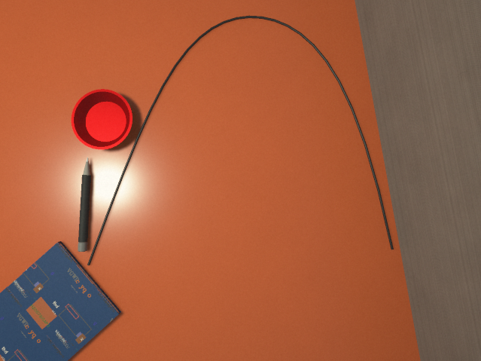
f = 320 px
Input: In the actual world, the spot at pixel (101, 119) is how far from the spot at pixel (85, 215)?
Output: 14.3cm
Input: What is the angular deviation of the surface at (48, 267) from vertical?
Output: 90°
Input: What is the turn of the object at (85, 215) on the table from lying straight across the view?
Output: 89°
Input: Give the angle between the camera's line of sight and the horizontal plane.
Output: 86°
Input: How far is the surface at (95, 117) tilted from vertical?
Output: 90°
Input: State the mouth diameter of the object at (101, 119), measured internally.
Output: 8.1cm
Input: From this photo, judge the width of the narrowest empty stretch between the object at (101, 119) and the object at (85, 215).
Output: 1.9cm
